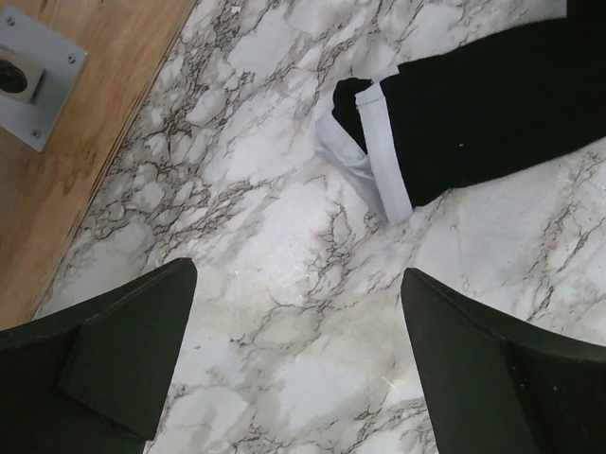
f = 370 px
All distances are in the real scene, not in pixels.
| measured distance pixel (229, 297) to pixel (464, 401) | 25 cm |
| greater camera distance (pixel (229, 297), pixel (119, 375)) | Pixel (229, 297) |
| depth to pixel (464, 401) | 9 cm |
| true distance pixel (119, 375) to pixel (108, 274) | 28 cm |
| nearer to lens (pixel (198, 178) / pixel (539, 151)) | Pixel (539, 151) |
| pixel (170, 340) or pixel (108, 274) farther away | Pixel (108, 274) |
